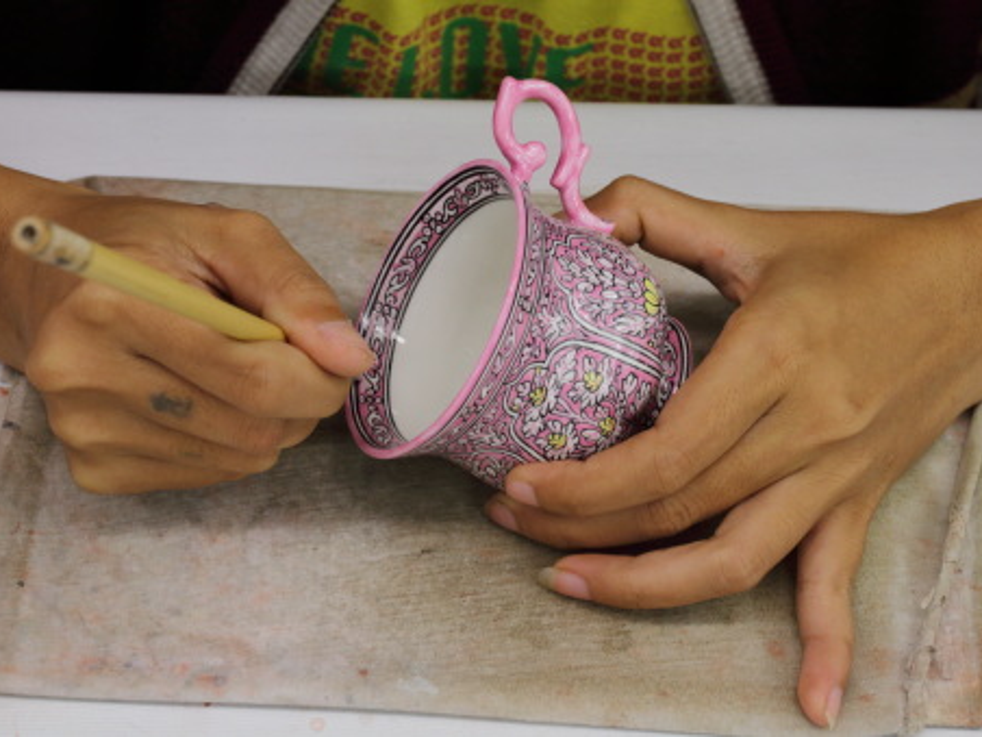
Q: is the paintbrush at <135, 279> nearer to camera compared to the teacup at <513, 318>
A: Yes
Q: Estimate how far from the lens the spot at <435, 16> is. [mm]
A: 708
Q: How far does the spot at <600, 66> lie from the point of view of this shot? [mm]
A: 730
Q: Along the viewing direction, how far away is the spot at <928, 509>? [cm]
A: 59.5
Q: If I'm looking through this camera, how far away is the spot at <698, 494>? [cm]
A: 55.8
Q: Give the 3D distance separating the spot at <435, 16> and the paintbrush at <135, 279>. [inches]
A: 12.0
